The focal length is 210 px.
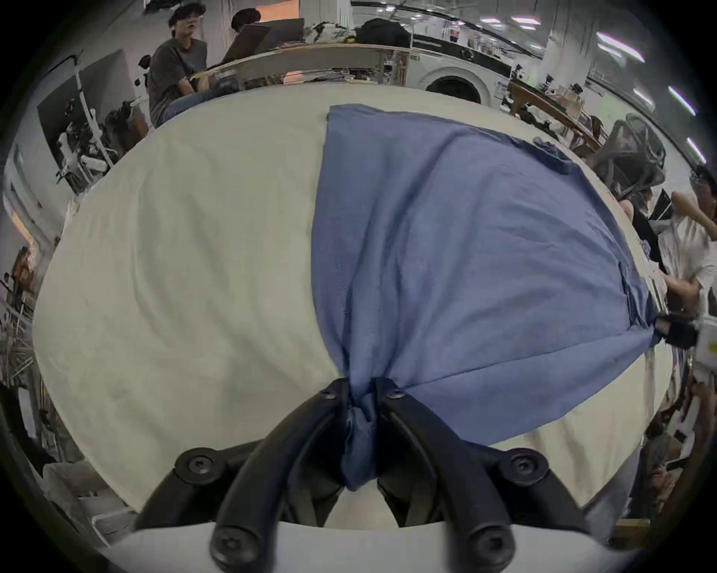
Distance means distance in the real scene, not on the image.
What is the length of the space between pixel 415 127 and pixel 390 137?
5.8cm

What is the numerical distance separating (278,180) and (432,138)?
8.29 inches

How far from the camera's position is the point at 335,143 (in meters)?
0.213

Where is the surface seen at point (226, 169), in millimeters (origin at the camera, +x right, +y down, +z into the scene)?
(-156, -140, 195)

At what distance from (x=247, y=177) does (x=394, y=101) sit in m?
0.409

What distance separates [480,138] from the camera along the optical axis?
0.253 meters

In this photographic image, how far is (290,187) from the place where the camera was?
17.8 cm

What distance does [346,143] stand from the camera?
215 millimetres

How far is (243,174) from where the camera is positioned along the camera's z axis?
0.618 ft

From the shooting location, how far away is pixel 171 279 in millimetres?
130

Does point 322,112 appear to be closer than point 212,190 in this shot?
No

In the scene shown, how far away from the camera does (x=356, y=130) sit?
0.228 metres

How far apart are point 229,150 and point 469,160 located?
0.328m

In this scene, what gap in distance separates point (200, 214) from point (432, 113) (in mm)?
468

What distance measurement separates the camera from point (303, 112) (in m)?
0.294

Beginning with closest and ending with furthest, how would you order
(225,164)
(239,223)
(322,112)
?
(239,223), (225,164), (322,112)

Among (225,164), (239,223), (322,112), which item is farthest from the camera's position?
(322,112)

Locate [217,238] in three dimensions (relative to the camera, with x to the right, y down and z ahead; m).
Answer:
(-0.119, -0.041, 0.151)

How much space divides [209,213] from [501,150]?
414 mm

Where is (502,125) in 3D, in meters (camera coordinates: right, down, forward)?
(0.417, -0.468, 0.403)

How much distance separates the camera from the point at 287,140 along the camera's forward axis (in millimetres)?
227

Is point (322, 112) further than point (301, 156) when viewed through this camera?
Yes
